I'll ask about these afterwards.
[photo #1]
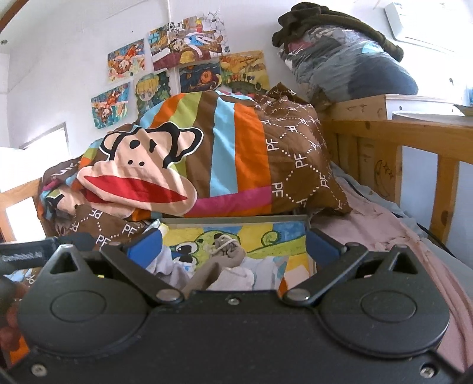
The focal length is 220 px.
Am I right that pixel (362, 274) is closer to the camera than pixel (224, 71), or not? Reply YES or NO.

YES.

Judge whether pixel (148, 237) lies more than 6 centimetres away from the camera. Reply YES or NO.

YES.

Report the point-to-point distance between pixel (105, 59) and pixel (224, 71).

113 centimetres.

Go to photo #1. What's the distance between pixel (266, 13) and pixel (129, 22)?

119 centimetres.

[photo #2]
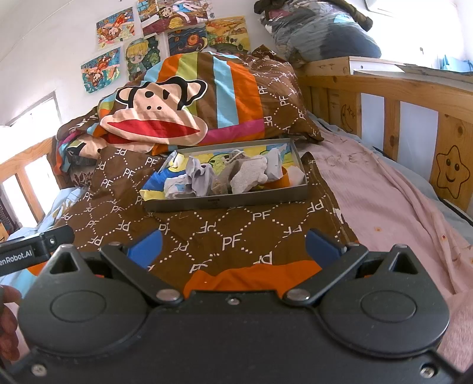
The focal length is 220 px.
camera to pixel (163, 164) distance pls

69 centimetres.

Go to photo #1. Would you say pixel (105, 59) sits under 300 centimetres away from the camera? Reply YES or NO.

YES.

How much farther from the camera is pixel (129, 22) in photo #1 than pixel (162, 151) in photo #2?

65 centimetres.

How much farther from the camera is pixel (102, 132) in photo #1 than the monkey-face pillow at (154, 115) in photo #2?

90 centimetres.

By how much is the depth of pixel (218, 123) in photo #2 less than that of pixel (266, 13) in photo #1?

54 centimetres.

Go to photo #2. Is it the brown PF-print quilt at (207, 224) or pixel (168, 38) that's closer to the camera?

The brown PF-print quilt at (207, 224).

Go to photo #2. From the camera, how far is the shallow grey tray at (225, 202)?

43 centimetres.

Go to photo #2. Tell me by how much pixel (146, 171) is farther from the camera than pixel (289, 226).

29 centimetres.

